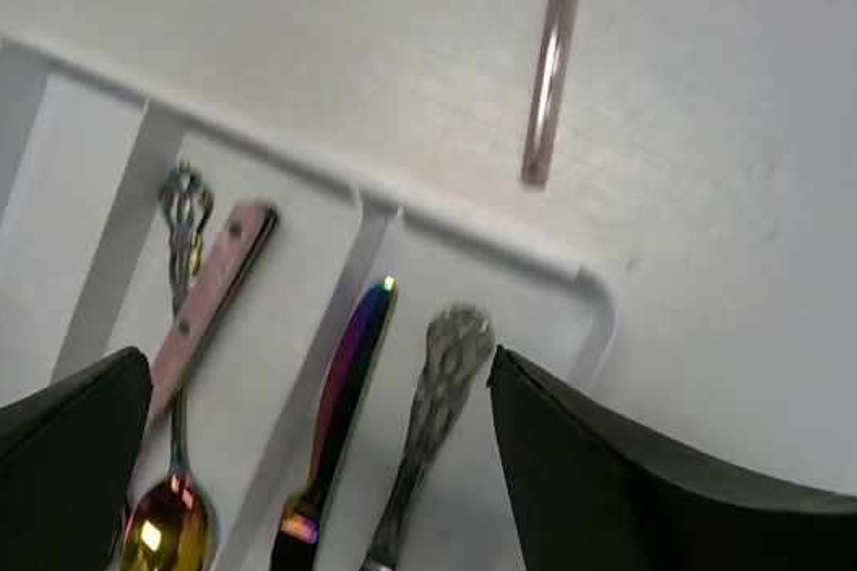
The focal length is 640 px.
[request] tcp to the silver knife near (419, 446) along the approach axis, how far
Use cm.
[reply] 3.4 cm
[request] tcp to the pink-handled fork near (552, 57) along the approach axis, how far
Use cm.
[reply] 14.2 cm
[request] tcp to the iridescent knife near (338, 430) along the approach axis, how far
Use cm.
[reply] 4.3 cm
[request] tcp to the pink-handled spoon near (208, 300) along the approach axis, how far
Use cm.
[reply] 7.7 cm
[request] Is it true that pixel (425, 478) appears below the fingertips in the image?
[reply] yes
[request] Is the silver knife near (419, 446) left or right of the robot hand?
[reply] right
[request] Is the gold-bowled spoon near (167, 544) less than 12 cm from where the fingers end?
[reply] no
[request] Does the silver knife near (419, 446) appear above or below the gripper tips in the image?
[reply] below
